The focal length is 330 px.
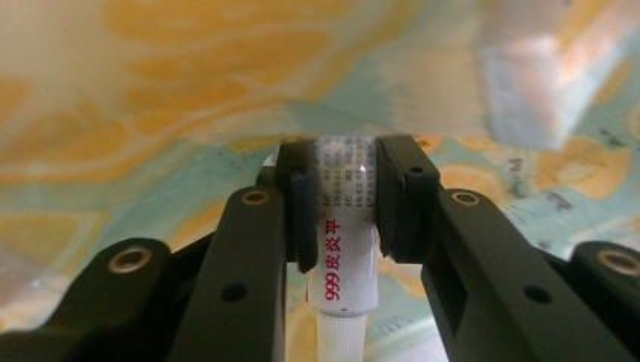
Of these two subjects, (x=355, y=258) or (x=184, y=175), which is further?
(x=184, y=175)

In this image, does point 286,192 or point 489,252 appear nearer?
point 489,252

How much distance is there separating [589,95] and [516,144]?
0.171ft

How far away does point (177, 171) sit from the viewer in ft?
0.51

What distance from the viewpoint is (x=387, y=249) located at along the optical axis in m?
0.09

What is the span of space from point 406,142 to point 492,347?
5.6 centimetres

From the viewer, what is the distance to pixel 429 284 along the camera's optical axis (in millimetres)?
82

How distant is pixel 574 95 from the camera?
0.18 metres

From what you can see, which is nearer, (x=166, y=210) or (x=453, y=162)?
(x=166, y=210)

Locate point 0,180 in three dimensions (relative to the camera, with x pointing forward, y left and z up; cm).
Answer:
(14.4, 14.1, 0.0)

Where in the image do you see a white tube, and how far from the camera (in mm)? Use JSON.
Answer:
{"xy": [343, 249], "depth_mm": 96}

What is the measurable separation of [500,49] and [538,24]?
32mm

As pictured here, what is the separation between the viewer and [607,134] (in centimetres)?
16.8

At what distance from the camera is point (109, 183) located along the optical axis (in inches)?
5.91

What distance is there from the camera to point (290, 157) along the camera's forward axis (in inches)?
3.54

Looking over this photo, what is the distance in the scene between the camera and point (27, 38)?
157 mm

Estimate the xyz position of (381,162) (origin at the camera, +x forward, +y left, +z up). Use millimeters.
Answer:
(90, -17, 5)

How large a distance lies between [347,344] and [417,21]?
0.14 m
